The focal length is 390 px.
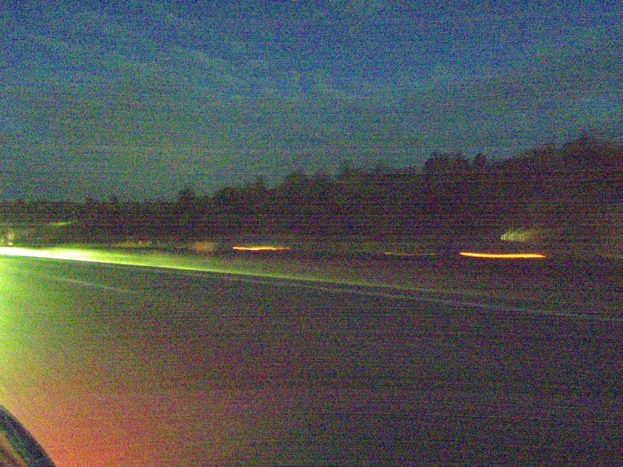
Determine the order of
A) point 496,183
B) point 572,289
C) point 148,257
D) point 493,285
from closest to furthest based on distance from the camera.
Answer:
point 572,289 → point 493,285 → point 148,257 → point 496,183

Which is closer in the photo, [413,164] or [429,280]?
[429,280]

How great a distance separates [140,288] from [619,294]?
11917 millimetres

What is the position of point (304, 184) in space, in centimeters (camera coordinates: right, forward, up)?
(-108, 6230, 766)

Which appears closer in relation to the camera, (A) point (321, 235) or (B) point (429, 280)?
(B) point (429, 280)

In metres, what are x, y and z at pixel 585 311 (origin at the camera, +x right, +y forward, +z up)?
(5.07, 7.10, -1.40)

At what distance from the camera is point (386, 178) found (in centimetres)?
5959

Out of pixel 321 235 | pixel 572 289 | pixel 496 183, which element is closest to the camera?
pixel 572 289

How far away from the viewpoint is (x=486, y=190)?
33.5 meters

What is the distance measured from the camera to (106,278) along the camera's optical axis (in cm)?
1488

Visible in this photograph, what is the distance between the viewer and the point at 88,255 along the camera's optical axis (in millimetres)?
26952

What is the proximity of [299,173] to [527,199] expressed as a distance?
42698 mm

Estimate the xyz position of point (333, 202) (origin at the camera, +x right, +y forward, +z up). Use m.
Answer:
(2.60, 46.94, 3.61)

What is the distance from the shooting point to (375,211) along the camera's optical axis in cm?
4107

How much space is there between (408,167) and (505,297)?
4786 centimetres

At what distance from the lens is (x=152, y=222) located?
77322mm

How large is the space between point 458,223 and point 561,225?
8.66 metres

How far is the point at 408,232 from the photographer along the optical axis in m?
38.8

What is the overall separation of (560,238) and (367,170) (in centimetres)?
3601

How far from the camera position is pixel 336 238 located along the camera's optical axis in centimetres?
4456

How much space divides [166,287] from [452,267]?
8.34 m

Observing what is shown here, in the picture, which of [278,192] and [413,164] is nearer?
[413,164]

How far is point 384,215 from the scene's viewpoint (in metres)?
39.7
